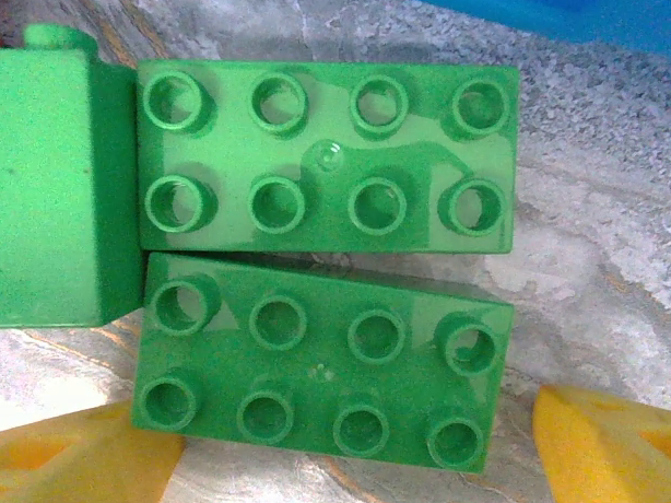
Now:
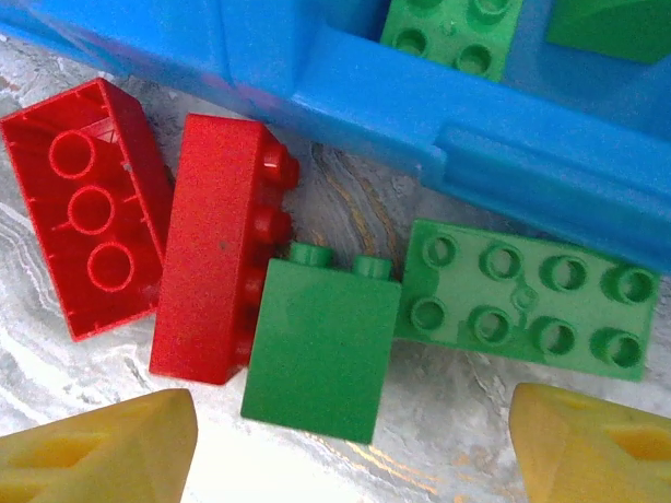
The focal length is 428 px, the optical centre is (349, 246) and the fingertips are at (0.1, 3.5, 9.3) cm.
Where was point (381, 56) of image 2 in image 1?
out of view
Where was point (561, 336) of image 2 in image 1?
[382, 198]
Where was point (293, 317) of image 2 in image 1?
out of view
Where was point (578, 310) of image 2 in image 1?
[403, 158]
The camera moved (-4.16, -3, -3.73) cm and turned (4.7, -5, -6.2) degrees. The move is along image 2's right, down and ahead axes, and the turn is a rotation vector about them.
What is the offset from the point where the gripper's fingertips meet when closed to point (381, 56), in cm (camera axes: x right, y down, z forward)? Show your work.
Same point in image 1: out of view, so can't triangulate
Estimated depth ≈ 7.4 cm
Right of the camera = (x - centre x) × depth / focal length = (381 - 349) × 7.4 / 428 = 0.6 cm
Down from the camera = (y - centre y) × depth / focal length = (56 - 246) × 7.4 / 428 = -3.3 cm
Offset = (right, down, depth) - fingertips = (0.6, -3.3, 7.4) - (0.1, 3.5, 9.3) = (0.5, -6.8, -1.9) cm
Is that point where the fingertips would close? no
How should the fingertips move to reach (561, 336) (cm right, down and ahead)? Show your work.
Same point in image 1: (382, 198)
Lens distortion: small
Without the rotation = (382, 198) rotated by (-4.7, 5, 6.2) degrees = (423, 239)
Disparity in x = 423 - 561 = -138 px
Pixels from centre = 423 - 349 = 74 px
Depth = (focal length × move right - pixels from centre × move ahead) / disparity = (428 × (-4.16) - 74 × (-3.73)) / (-138) = (-1780.48 - (-276.02)) / (-138) = -1504.46 / (-138) = 10.9 cm
Right of the camera = (x - centre x) × depth / focal length = (561 - 349) × 10.9 / 428 = 5.4 cm
Down from the camera = (y - centre y) × depth / focal length = (336 - 246) × 10.9 / 428 = 2.3 cm
Offset = (right, down, depth) - fingertips = (5.4, 2.3, 10.9) - (0.1, 3.5, 9.3) = (5.3, -1.2, 1.6) cm
Is that point where the fingertips would close? no
